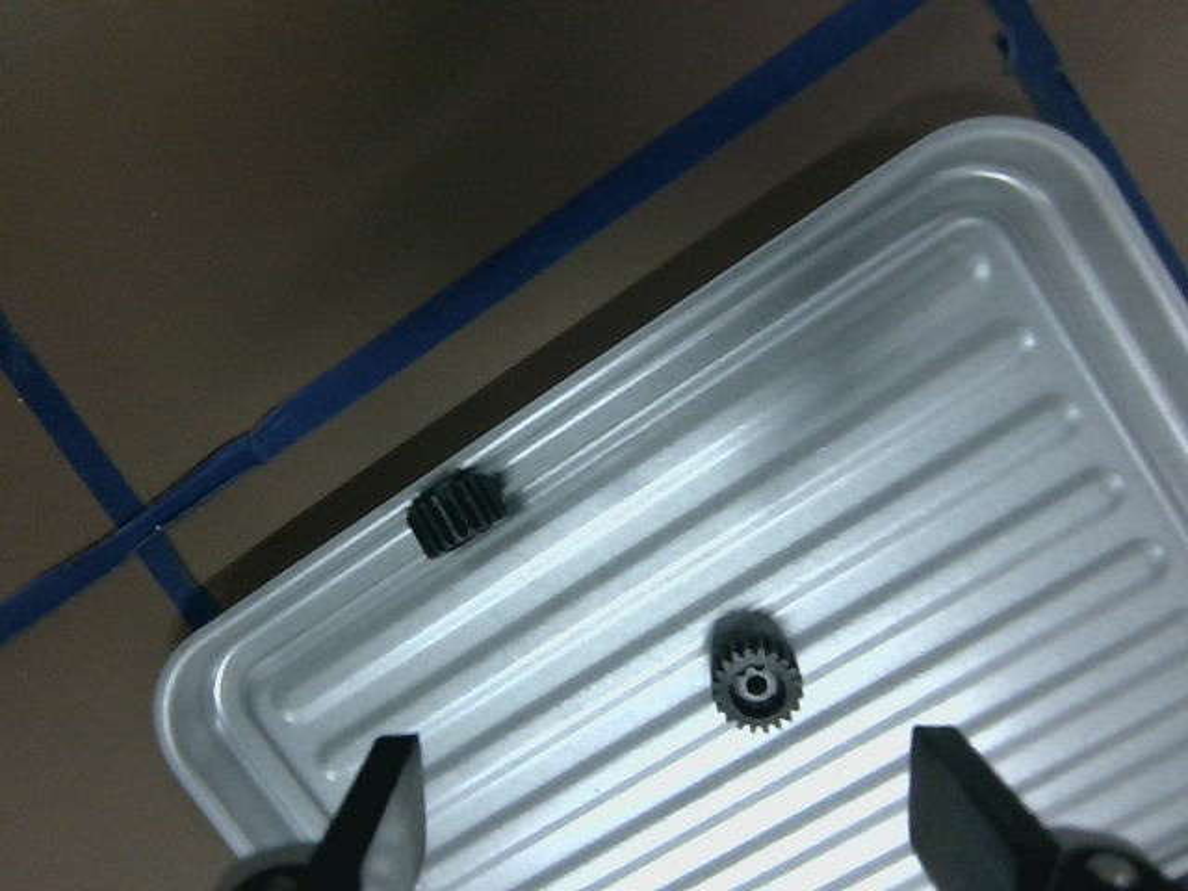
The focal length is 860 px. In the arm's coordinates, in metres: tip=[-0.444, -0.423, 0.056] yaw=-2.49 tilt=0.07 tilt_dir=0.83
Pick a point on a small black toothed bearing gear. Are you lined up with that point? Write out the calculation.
Small black toothed bearing gear: pixel (756, 687)
Spot straight below the gripper: (662, 645)
Error right in the image ≈ 0.023 m
Error up in the image ≈ -0.009 m
Image right, in the arm's axes = (cos(yaw), sin(yaw)) = (cos(-2.49), sin(-2.49)) = (-0.795, -0.606)
Image up, in the arm's axes = (-sin(yaw), cos(yaw)) = (0.606, -0.795)
Move = error right · image right + error up · image up = 0.023 · (-0.795, -0.606) + (-0.009) · (0.606, -0.795) = (-0.024, -0.007) m
New position = tip + move = (-0.444, -0.423) + (-0.024, -0.007) = (-0.468, -0.430) m
Length of the move = √((-0.024)² + (-0.007)²) = 0.025 m
Lined up (within 0.02 m)? 0.025 ≥ 0.02, so no
